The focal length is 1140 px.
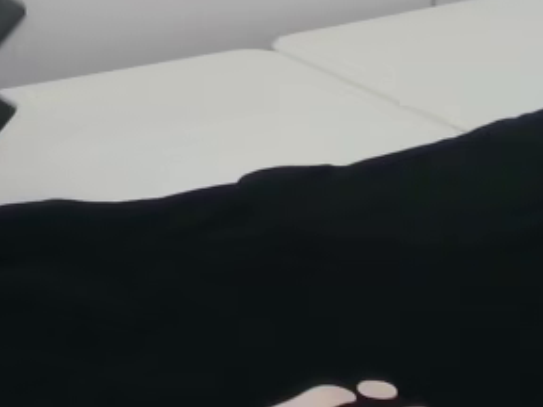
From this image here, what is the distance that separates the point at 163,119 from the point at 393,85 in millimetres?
152

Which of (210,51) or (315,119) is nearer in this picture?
(315,119)

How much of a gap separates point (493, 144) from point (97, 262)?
0.238 meters

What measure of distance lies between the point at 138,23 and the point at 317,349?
1.489 feet

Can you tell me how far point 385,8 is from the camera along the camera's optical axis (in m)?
0.911

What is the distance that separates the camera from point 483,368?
0.410 metres

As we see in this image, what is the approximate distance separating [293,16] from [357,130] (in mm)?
253

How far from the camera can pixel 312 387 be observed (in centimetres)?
40.2

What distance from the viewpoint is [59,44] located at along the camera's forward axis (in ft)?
2.633

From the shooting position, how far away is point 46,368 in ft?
1.362

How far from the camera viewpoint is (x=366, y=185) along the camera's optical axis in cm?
56.7

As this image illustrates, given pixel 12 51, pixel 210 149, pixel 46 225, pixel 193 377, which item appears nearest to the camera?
pixel 193 377

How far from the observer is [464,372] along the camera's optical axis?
1.339 ft

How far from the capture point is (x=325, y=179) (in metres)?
0.573

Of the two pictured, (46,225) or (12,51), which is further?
(12,51)

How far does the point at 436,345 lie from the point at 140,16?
18.33 inches

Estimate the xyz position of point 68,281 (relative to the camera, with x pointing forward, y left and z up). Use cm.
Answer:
(47.5, 8.3, -3.2)

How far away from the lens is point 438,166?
58.6 centimetres

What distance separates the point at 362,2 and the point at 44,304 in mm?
512

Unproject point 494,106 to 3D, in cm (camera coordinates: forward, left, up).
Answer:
(67.9, -13.4, 5.8)

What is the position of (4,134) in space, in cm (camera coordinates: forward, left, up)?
(66.4, 15.4, 4.0)

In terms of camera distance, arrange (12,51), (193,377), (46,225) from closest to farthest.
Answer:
(193,377) < (46,225) < (12,51)

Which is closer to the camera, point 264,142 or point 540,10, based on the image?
point 264,142
